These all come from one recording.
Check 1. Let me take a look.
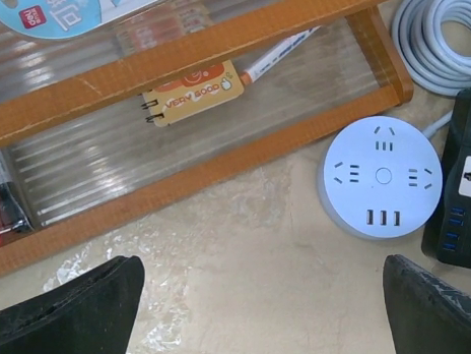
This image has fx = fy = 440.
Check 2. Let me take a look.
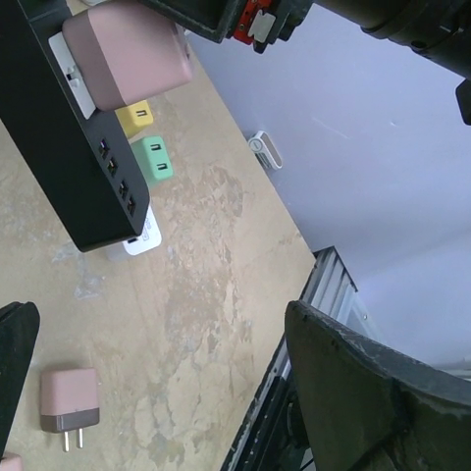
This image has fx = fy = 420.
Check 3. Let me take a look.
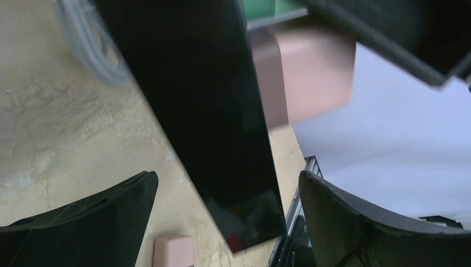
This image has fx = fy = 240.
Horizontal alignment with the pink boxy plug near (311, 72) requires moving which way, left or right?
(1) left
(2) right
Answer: 2
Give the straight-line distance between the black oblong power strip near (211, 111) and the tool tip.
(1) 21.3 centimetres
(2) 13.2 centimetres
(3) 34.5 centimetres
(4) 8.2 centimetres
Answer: 4
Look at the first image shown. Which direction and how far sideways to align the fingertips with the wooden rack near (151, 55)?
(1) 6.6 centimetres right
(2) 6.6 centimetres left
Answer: 2
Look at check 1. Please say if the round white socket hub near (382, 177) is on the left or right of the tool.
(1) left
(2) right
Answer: 2
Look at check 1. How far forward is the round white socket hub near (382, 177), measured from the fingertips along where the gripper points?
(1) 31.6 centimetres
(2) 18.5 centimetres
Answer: 2
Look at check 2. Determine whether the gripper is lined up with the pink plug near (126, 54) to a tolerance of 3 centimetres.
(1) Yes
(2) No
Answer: 2
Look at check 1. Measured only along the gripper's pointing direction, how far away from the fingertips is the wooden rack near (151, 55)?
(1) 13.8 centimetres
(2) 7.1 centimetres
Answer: 1
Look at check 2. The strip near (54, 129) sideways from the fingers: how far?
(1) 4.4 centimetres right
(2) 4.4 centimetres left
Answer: 2
